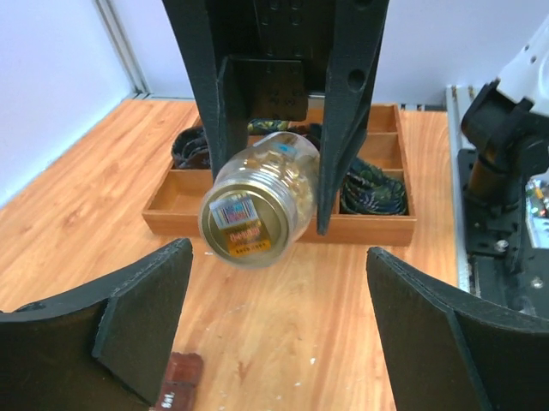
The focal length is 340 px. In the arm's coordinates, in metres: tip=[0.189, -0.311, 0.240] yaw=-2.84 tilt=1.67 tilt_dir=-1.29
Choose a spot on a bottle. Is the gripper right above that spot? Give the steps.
Bottle: at (258, 207)
Spot straight below the gripper: (278, 250)
Offset right in the picture: about -0.003 m
Offset up in the picture: about -0.002 m
Picture right, in the arm's axes = (cos(yaw), sin(yaw)) = (cos(-2.84), sin(-2.84)) = (-0.955, -0.297)
Picture up, in the arm's axes = (-sin(yaw), cos(yaw)) = (0.297, -0.955)
Move = offset right * picture right + offset up * picture up = -0.003 * (-0.955, -0.297) + (-0.002) * (0.297, -0.955) = (0.002, 0.003) m
Target = tip + move = (0.189, -0.311) + (0.002, 0.003) = (0.191, -0.308) m
Distance to move = sqrt(0.002^2 + 0.003^2) = 0.004 m
Lined up (within 0.02 m)? 0.004 < 0.02, so yes
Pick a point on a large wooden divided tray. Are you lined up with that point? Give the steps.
Large wooden divided tray: at (170, 213)
Spot straight below the gripper: (278, 250)
Offset right in the picture: about -0.172 m
Offset up in the picture: about 0.208 m
Picture right, in the arm's axes = (cos(yaw), sin(yaw)) = (cos(-2.84), sin(-2.84)) = (-0.955, -0.297)
Picture up, in the arm's axes = (-sin(yaw), cos(yaw)) = (0.297, -0.955)
Move = offset right * picture right + offset up * picture up = -0.172 * (-0.955, -0.297) + 0.208 * (0.297, -0.955) = (0.226, -0.148) m
Target = tip + move = (0.189, -0.311) + (0.226, -0.148) = (0.415, -0.459) m
Distance to move = sqrt(0.226^2 + (-0.148)^2) = 0.270 m
Lined up (within 0.02 m)? 0.270 >= 0.02, so no
